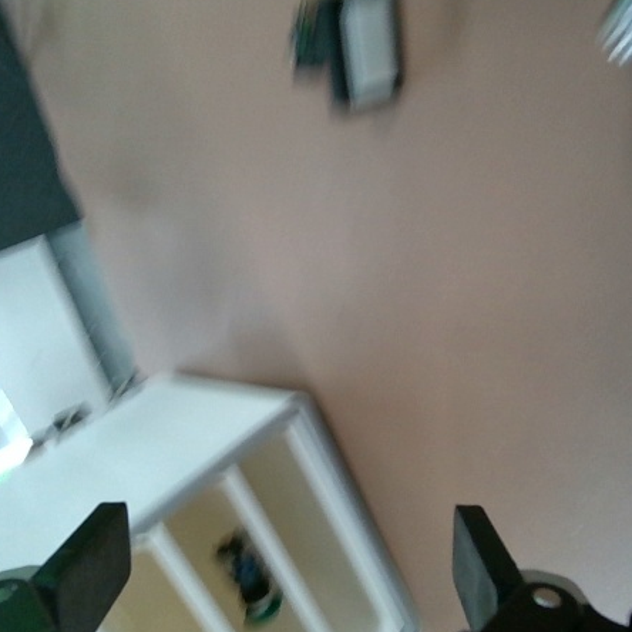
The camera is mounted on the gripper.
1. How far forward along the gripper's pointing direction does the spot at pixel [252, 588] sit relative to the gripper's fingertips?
32.4 centimetres more.
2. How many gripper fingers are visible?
Two
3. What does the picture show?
A blurry, tilted view past two dark gripper fingers of a white shelf unit with open compartments against a pinkish-beige surface, with a few other objects near the edges.
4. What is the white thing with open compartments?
A shelf unit
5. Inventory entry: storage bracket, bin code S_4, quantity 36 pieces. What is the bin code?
S_4
